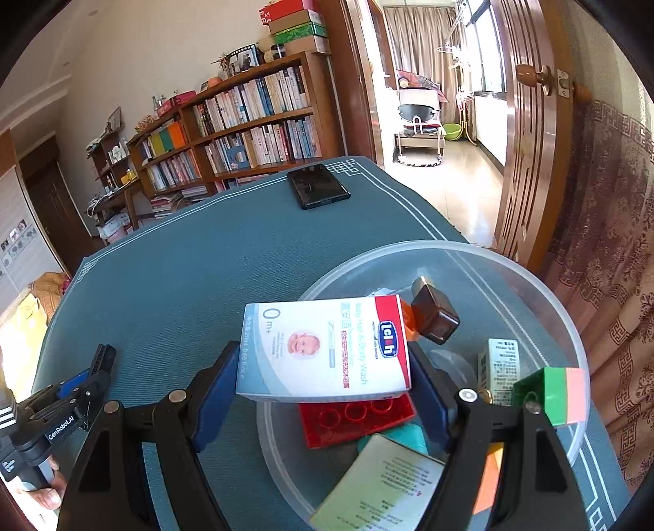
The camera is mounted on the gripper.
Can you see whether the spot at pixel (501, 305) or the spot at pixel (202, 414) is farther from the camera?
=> the spot at pixel (501, 305)
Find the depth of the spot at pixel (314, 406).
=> 13.5 centimeters
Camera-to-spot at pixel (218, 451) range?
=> 13.9 centimeters
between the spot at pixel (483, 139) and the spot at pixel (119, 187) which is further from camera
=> the spot at pixel (483, 139)
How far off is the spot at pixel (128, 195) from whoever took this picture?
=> 146.6 centimeters
